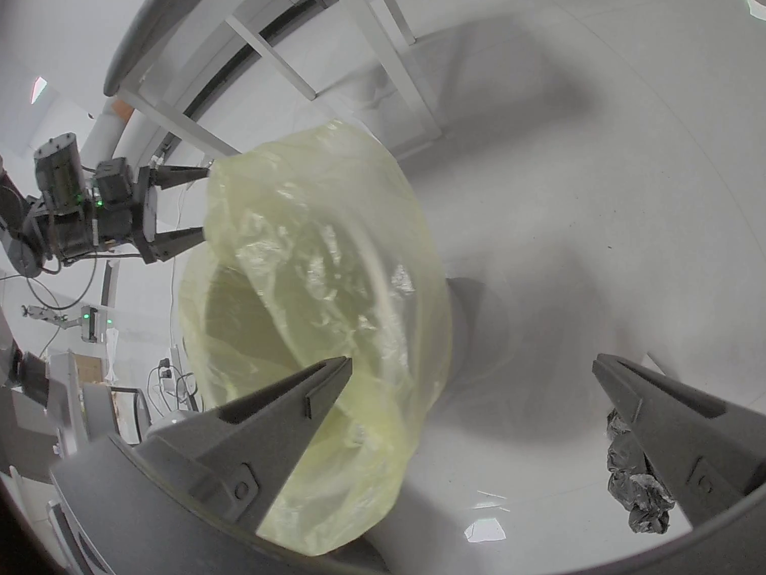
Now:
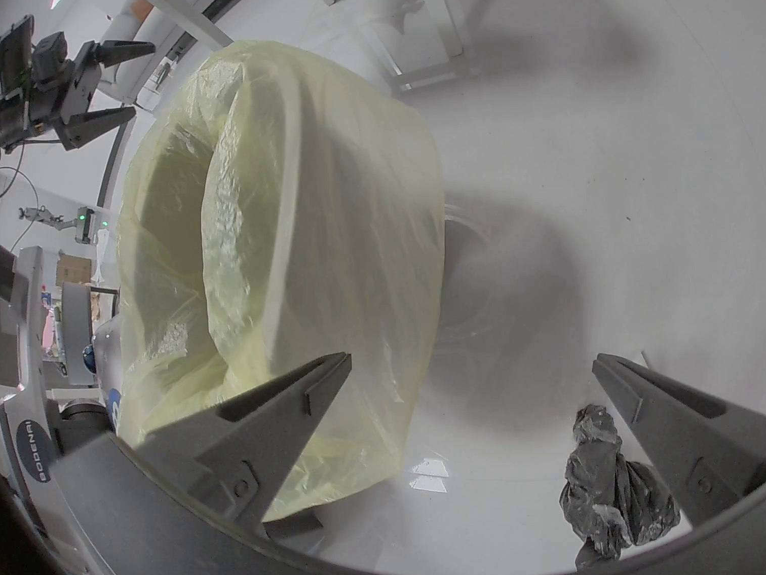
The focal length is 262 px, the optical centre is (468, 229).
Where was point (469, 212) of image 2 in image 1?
[477, 270]
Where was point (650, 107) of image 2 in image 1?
[608, 147]
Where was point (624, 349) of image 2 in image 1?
[631, 354]
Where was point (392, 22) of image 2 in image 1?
[372, 108]
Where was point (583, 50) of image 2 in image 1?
[542, 111]
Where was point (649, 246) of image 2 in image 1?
[631, 265]
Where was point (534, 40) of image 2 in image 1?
[500, 111]
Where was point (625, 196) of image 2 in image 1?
[602, 229]
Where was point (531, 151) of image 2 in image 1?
[517, 209]
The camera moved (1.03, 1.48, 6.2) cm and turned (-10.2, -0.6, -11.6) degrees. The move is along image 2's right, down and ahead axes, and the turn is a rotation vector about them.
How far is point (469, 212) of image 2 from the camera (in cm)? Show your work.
Match in image 1: (477, 270)
Lens distortion: small
Without the rotation = (477, 270) rotated by (10.2, 0.6, 11.6) degrees = (476, 225)
Shift in y = 225 - 212 = 13 px
Pixels from centre = 225 - 229 = -4 px
Depth = (focal length * move down - pixels from centre * move ahead) / shift = (262 * 1.48 - (-4) * 6.2) / 13 = (387.76 - (-24.8)) / 13 = 412.56 / 13 = 31.7 cm
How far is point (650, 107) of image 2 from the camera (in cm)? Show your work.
Match in image 1: (608, 147)
Lens distortion: too large to triangulate
Depth: about 28.5 cm
